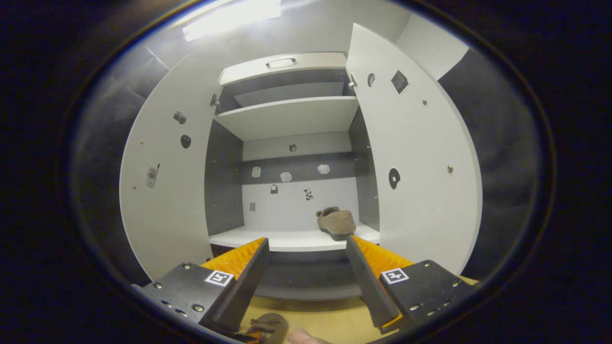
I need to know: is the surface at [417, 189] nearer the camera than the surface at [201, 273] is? No.
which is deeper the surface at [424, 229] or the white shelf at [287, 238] The white shelf at [287, 238].
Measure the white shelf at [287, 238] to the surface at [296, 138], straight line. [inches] ~18.0 inches.
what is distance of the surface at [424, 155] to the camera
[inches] ~6.3 inches.
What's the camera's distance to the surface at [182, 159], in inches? ~11.0 inches.
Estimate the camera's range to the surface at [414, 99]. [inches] ~5.9 inches.
